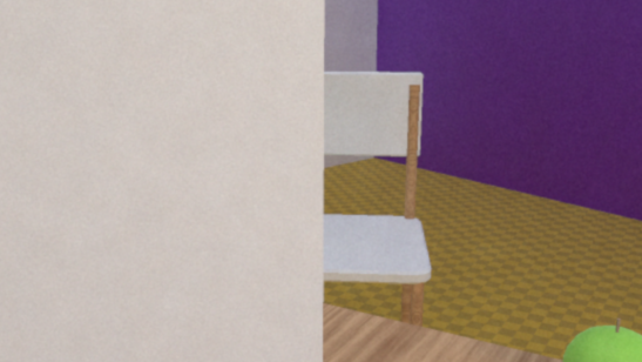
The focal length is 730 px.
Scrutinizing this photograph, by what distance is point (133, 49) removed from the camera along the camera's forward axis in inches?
10.15

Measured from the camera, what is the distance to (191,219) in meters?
0.280

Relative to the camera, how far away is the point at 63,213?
0.863ft

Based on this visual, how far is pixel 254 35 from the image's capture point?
0.271 meters

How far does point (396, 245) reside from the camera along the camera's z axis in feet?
5.853

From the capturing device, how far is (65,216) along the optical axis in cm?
26.4

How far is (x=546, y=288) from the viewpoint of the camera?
269.9cm

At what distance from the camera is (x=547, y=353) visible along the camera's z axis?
221.9 cm
